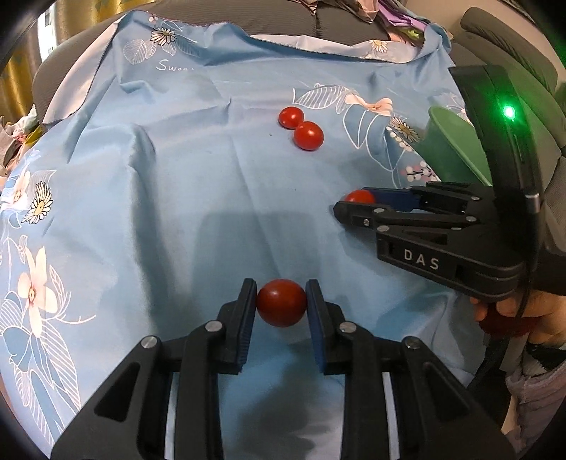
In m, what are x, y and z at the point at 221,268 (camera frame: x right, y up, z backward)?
(-0.044, -0.026, -0.146)

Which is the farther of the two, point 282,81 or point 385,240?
point 282,81

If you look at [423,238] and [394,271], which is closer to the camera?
[423,238]

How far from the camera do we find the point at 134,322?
0.314 feet

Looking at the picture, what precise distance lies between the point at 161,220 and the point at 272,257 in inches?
3.76

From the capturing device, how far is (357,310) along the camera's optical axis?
0.466 ft

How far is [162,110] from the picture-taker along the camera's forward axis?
18.9 cm

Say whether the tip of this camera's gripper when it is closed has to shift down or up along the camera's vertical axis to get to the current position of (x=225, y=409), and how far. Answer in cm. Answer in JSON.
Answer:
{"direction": "down", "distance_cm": 6.2}

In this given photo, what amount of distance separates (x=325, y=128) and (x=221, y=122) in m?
0.127

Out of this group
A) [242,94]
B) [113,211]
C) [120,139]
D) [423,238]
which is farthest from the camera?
[242,94]

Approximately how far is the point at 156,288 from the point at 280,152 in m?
0.172

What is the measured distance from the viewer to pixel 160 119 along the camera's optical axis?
0.600 feet

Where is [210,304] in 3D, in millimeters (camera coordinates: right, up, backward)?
(-48, -49, -132)

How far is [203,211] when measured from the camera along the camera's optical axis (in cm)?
16.8

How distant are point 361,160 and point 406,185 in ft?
0.196

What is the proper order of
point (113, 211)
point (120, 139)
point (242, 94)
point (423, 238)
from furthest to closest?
1. point (242, 94)
2. point (120, 139)
3. point (113, 211)
4. point (423, 238)

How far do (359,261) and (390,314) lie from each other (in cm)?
4.9

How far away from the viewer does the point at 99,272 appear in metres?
0.119

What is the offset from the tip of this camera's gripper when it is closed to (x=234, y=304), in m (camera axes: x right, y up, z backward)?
(-0.022, 0.001, 0.036)

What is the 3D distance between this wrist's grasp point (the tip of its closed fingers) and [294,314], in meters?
0.025

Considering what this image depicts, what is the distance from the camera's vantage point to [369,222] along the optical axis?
0.454 feet

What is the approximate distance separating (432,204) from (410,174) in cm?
7.0

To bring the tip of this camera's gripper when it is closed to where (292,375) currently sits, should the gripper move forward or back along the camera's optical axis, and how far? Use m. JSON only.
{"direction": "back", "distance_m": 0.023}

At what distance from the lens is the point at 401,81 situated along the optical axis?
0.446 metres

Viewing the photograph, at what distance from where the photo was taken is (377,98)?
1.028 feet

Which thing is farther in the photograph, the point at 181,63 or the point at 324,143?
the point at 181,63

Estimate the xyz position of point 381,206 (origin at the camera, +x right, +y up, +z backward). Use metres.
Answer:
(0.067, 0.017, -0.138)
